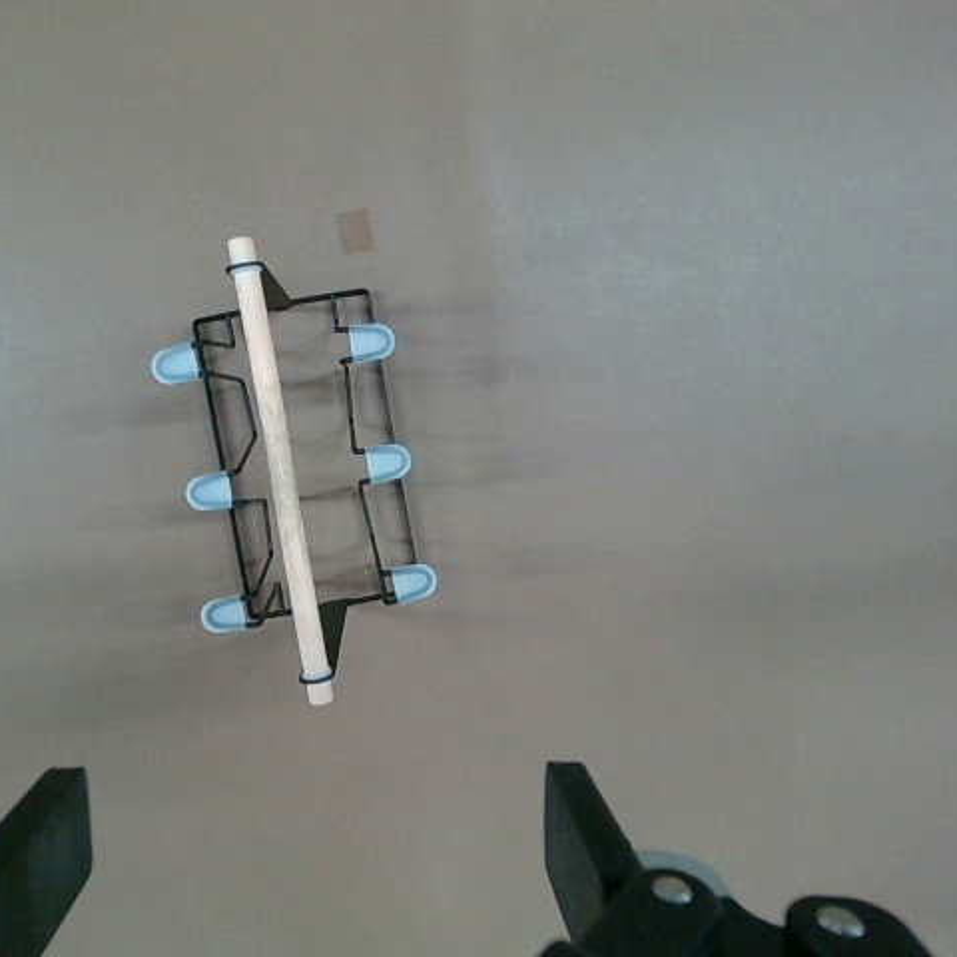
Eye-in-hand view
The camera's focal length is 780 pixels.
Query: How much more forward travel do the fingers need to be level with the wooden stick at pixel <316, 668>? Tell me briefly.
Result: Around 24.6 cm forward.
Query: L/R offset to the wooden stick at pixel <316, 668> from the tips? Tell me briefly.
Result: Roughly 1.9 cm to the left.
